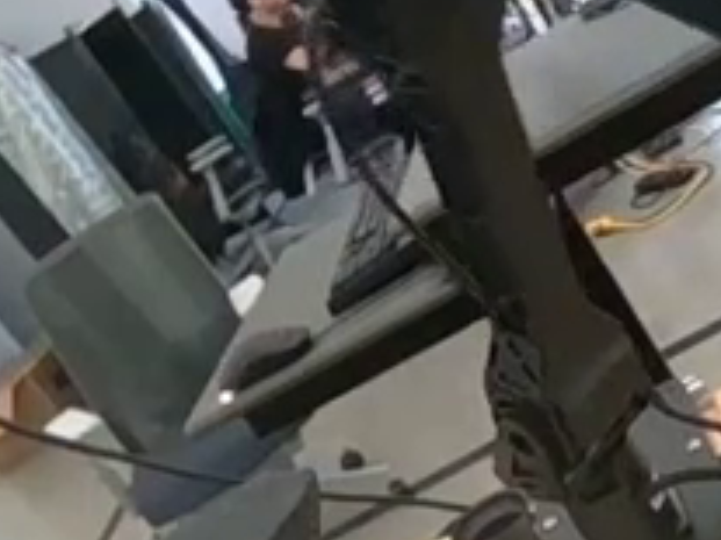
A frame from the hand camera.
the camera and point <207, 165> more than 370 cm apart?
yes
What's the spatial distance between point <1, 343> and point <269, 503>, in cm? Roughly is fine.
about 571 cm
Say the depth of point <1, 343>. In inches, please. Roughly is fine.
about 218 in
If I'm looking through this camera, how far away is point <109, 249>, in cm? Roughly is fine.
about 286 cm
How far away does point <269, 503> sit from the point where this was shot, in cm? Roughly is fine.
about 9 cm
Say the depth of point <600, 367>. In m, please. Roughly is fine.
about 0.59 m
